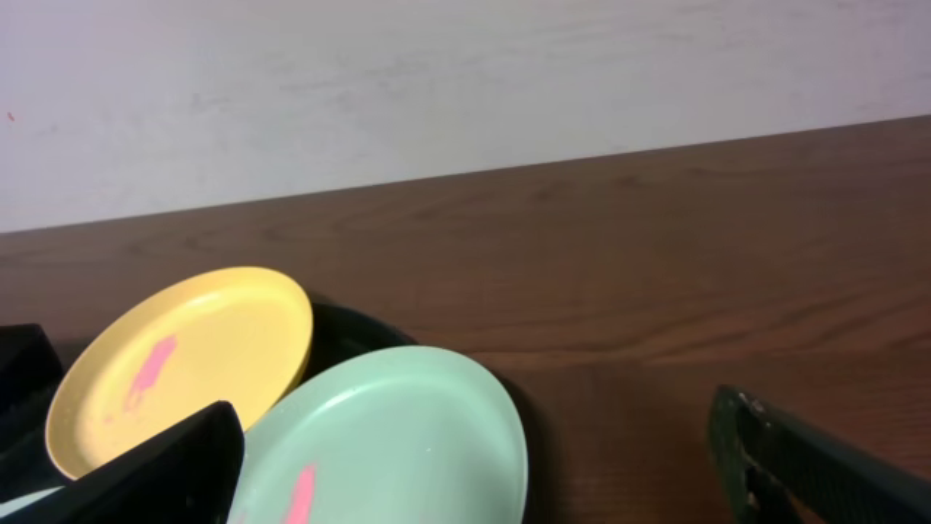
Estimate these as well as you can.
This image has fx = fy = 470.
Query: Side offset from my fingertips to the yellow plate seen at (208, 344)? Give it in cm.
Result: Left: 20.6 centimetres
Query: Would you say the pale mint plate seen at (389, 446) is left or right of the gripper?
Result: Left
Query: How far must the end effector move forward until its tips are level with the pale mint plate seen at (389, 446)? Give it in cm.
Result: Roughly 12.7 centimetres
